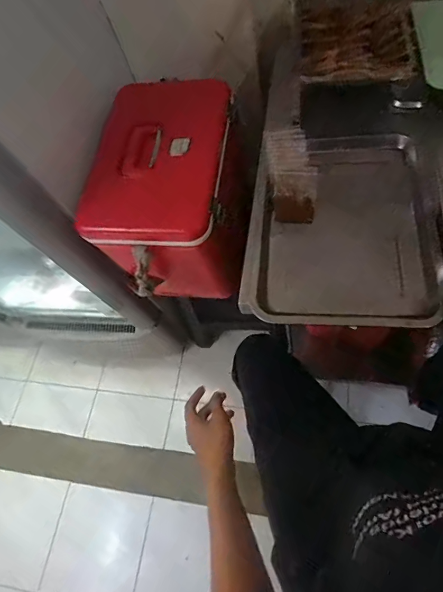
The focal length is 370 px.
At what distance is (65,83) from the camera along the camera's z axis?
695 millimetres

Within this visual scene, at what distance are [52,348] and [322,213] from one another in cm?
133.4

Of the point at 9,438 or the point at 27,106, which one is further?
the point at 9,438

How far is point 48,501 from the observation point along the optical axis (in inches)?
51.41

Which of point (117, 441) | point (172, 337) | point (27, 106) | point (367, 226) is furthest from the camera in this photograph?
point (117, 441)

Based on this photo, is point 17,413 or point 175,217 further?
point 17,413

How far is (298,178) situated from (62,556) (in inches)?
51.80

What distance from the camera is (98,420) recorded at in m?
1.384

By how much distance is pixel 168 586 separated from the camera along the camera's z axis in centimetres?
114.1

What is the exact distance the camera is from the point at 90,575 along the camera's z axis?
3.876ft

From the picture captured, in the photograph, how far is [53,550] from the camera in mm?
1238

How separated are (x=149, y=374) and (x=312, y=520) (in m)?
0.931

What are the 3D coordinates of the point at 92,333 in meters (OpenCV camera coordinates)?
(-0.411, 0.118, 1.240)

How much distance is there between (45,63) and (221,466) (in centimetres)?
73.0

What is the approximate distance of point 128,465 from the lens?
1314 mm

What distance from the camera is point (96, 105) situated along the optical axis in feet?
2.464

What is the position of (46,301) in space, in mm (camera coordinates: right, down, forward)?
(-527, 13, 1171)

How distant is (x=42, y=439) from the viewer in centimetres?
139.8

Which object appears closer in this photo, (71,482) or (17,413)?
(71,482)

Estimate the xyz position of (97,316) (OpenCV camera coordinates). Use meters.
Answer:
(-0.374, 0.058, 1.162)

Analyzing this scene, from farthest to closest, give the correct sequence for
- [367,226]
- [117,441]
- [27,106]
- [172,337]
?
[117,441], [172,337], [27,106], [367,226]

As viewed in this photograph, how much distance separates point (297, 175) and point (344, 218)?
0.107 metres

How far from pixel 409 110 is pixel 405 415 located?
77.0 cm
